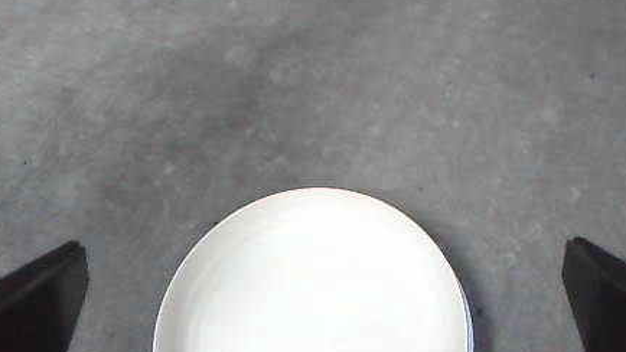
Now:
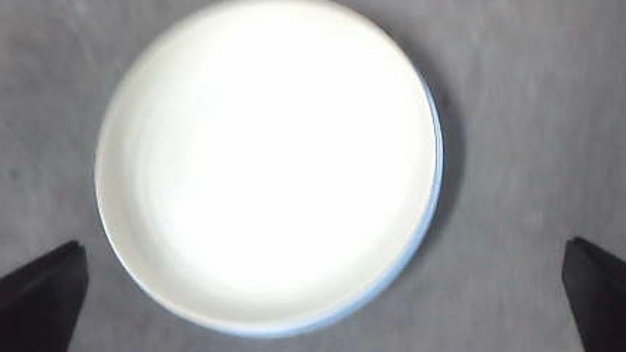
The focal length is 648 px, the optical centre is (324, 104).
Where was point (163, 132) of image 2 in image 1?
[220, 292]
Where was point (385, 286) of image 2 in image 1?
out of view
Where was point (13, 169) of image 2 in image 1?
hidden
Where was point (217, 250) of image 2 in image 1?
out of view
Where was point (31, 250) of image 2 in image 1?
out of view
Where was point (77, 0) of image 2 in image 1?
[166, 163]
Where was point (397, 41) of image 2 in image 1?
[441, 248]
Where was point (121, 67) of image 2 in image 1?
[193, 227]
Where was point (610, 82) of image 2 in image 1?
out of view
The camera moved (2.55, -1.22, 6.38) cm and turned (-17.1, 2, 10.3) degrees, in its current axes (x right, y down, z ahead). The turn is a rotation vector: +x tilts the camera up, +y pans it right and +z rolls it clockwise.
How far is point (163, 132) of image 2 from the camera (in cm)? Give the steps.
In image 1: (220, 292)
Lens distortion: small
With the camera's turn undone = (220, 292) rotated by (17.1, -2, -10.3) degrees = (219, 112)
Parallax in x = 219 - 163 = 56 px
Pixels from centre = 219 - 324 = -105 px
Depth = (focal length · move right - pixels from centre · move ahead) / parallax = (648 · 2.55 - (-105) · 6.38) / 56 = (1652.4 - (-669.9)) / 56 = 2322.3 / 56 = 41.5 cm
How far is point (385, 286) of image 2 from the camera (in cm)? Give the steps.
In image 1: out of view, so can't triangulate
Depth ≈ 34.9 cm
